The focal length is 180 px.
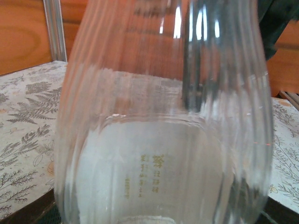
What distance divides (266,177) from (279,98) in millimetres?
388

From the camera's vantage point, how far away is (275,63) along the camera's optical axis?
1.622 ft

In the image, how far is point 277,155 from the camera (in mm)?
268

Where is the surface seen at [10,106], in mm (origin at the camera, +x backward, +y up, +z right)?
(-324, 10, -250)

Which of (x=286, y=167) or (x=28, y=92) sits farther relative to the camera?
(x=28, y=92)

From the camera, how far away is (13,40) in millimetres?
505

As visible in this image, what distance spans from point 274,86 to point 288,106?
108mm

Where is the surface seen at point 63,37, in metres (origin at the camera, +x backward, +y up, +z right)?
(-0.622, 0.255, -0.298)

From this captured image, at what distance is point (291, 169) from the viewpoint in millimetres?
245

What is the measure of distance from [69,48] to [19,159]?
1.718 ft

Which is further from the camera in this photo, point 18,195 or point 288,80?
point 288,80

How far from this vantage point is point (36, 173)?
0.201m

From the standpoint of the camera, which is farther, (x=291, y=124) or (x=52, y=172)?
(x=291, y=124)

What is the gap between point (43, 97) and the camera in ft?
1.196

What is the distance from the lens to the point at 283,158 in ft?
0.863

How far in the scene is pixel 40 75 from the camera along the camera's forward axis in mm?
475

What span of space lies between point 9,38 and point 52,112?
34.0cm
